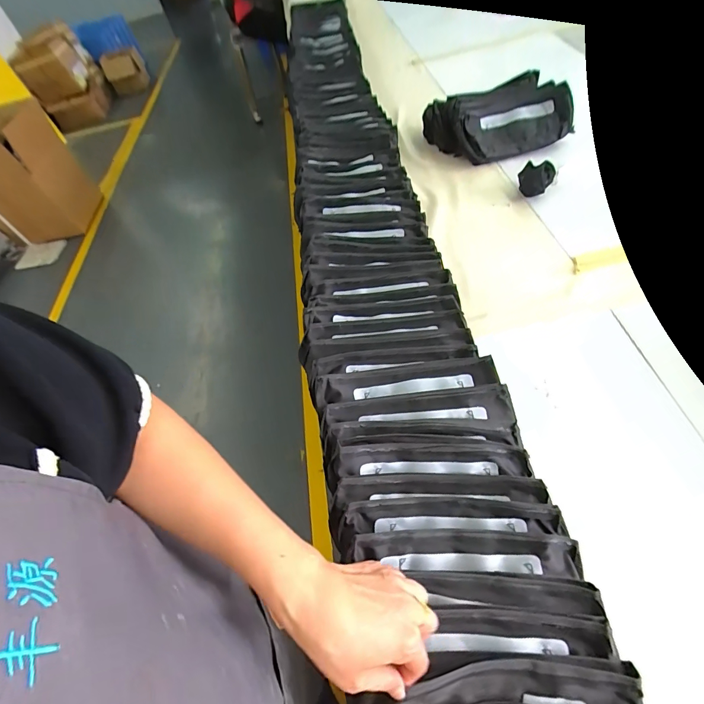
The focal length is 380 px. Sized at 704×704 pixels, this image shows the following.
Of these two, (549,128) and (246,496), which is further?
(549,128)

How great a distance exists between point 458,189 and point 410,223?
8.16 inches

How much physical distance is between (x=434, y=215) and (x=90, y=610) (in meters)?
0.769

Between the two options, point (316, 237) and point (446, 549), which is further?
point (316, 237)

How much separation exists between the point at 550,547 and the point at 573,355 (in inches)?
10.72

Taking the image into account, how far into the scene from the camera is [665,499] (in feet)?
1.432

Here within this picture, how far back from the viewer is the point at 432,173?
3.082 ft

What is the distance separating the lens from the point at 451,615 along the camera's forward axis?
35.5cm

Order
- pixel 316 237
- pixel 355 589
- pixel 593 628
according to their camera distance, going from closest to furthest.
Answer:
pixel 355 589, pixel 593 628, pixel 316 237

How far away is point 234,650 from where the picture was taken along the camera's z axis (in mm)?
255

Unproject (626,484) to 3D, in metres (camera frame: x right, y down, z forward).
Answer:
(0.331, 0.160, 0.454)

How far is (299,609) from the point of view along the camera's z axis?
0.258 metres

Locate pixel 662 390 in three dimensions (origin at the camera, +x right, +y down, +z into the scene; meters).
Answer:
(0.406, 0.050, 0.491)

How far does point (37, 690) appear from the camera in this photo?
0.119 metres

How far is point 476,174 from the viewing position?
85.1cm

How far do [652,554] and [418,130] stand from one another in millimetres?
1027

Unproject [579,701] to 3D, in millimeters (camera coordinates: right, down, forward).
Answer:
(190, 292, 313)

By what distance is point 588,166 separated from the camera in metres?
0.870

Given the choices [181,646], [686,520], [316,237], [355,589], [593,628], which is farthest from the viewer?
[316,237]

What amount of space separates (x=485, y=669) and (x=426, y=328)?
39.4 cm

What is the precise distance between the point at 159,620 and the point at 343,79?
51.86 inches

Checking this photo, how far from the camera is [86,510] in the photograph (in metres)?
0.178

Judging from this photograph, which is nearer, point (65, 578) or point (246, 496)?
point (65, 578)
